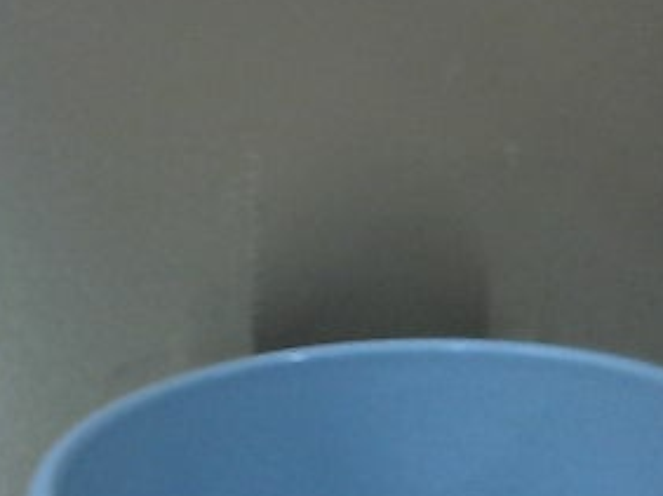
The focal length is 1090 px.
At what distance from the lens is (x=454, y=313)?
15.7 centimetres

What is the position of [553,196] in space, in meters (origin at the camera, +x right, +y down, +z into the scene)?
(0.031, -0.007, 0.155)

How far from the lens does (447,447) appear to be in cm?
15.1

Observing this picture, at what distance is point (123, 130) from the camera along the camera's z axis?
0.154 meters

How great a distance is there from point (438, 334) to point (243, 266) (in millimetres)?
30

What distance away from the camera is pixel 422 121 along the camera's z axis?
15.4 cm

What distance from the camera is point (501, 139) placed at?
154 millimetres

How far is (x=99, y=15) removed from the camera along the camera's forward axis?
153 millimetres

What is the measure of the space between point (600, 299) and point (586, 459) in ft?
0.076

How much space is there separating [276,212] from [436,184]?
23 millimetres

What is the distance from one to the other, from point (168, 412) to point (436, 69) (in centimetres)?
6.0

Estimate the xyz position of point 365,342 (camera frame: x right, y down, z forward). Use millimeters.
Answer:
(5, 13, 152)

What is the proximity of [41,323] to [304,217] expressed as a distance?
41 millimetres

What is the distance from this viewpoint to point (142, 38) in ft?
0.502

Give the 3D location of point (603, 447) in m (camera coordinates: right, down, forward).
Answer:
(0.037, 0.027, 0.148)

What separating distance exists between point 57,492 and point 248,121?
0.186 ft

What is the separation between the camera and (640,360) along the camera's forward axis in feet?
0.512

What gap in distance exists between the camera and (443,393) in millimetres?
151
